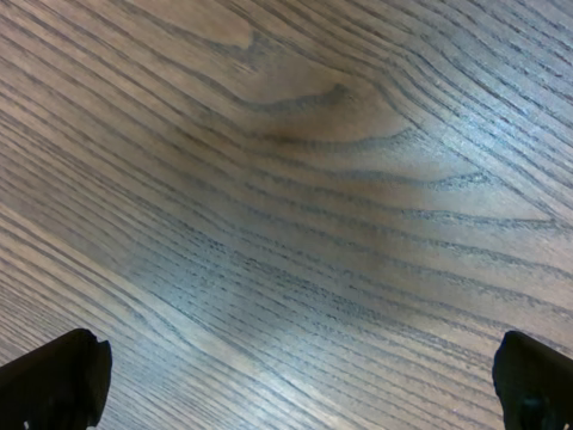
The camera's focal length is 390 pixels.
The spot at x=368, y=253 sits 16.2 cm from the camera.
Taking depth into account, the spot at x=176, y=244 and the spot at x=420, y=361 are 12.0 cm apart.
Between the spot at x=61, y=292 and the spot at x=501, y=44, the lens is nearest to the spot at x=501, y=44.
